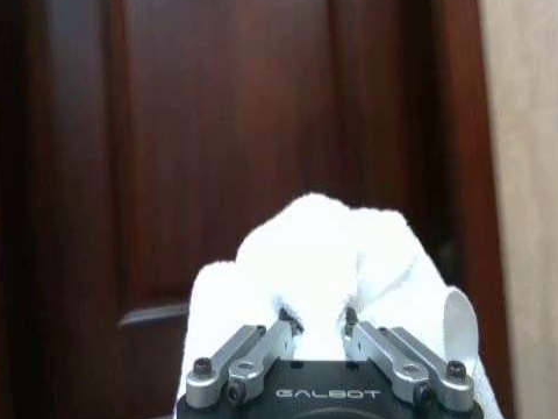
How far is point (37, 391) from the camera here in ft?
2.01

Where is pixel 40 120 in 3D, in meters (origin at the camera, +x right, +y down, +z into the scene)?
(-0.403, -0.114, 0.652)

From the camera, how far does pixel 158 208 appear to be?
686 millimetres

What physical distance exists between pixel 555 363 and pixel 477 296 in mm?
189

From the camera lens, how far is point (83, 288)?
667mm

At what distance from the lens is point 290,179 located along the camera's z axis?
2.334 feet

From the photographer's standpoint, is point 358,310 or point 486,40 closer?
point 358,310

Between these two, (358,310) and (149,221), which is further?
(149,221)

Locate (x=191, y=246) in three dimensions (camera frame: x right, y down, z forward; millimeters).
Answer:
(-158, 48, 691)

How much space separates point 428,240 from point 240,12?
48.0cm

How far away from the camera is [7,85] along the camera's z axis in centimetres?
58.8

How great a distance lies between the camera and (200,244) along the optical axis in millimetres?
693

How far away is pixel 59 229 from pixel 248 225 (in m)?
0.32

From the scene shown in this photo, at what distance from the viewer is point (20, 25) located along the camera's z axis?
618 millimetres

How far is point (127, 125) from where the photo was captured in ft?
2.24

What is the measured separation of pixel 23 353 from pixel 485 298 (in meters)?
0.73

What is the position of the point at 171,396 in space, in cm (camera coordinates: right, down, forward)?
(-18.8, 24.4, 68.1)

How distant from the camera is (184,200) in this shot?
691mm

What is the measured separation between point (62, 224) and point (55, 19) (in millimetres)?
271

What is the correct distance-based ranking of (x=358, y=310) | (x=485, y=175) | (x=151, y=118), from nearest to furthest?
1. (x=358, y=310)
2. (x=485, y=175)
3. (x=151, y=118)

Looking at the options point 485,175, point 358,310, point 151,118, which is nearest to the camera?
point 358,310

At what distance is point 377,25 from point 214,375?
706 mm

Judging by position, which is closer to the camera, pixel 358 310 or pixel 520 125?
pixel 358 310
